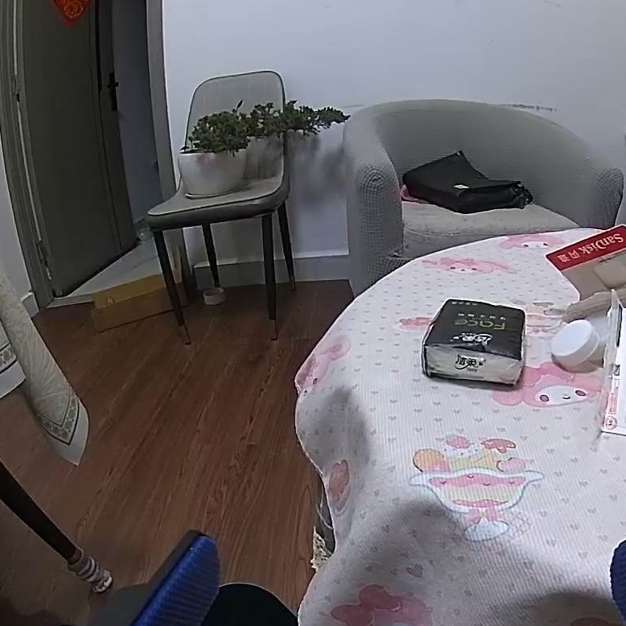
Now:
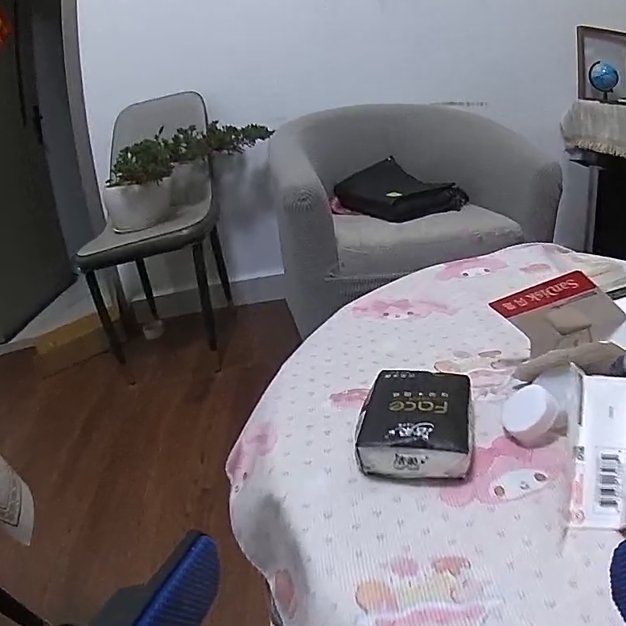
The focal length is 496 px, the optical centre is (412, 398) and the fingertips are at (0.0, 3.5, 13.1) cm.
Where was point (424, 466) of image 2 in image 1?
[482, 368]
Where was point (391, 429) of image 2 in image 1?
[455, 336]
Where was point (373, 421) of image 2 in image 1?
[440, 330]
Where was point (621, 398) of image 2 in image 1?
out of view
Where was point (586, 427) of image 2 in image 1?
[622, 349]
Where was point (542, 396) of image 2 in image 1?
[586, 327]
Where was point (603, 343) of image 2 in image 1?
out of view
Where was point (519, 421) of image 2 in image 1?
[565, 347]
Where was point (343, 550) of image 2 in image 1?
[404, 426]
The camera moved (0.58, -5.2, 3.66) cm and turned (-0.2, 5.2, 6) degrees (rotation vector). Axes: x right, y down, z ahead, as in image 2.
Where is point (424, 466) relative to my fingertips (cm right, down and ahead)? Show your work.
In image 1: (482, 368)
Lens distortion: small
Corrected for the turn = (482, 368) rotated by (0.2, -5.2, -6) degrees = (433, 362)
Parallax in y = 362 - 466 = -104 px
Pixels from centre = 362 - 398 = -36 px
Depth = (focal length × move down - pixels from centre × move ahead) / parallax = (496 × (-5.2) - (-36) × 3.66) / (-104) = (-2579.2 - (-131.76)) / (-104) = -2447.44 / (-104) = 23.5 cm
Right of the camera = (x - centre x) × depth / focal length = (424 - 412) × 23.5 / 496 = 0.6 cm
Down from the camera = (y - centre y) × depth / focal length = (466 - 398) × 23.5 / 496 = 3.2 cm
From the fingertips = (right, down, depth) - fingertips = (0.6, 3.2, 23.5) - (0.0, 3.5, 13.1) = (0.6, -0.3, 10.4) cm
Between the fingers? no
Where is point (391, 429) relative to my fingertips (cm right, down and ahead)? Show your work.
In image 1: (455, 336)
Lens distortion: small
Corrected for the turn = (455, 336) rotated by (0.2, -5.2, -6) degrees = (403, 333)
Parallax in y = 333 - 429 = -96 px
Pixels from centre = 333 - 398 = -65 px
Depth = (focal length × move down - pixels from centre × move ahead) / parallax = (496 × (-5.2) - (-65) × 3.66) / (-96) = (-2579.2 - (-237.9)) / (-96) = -2341.3 / (-96) = 24.4 cm
Right of the camera = (x - centre x) × depth / focal length = (391 - 412) × 24.4 / 496 = -1.0 cm
Down from the camera = (y - centre y) × depth / focal length = (429 - 398) × 24.4 / 496 = 1.5 cm
From the fingertips = (right, down, depth) - fingertips = (-1.0, 1.5, 24.4) - (0.0, 3.5, 13.1) = (-1.0, -2.0, 11.3) cm
Between the fingers? no
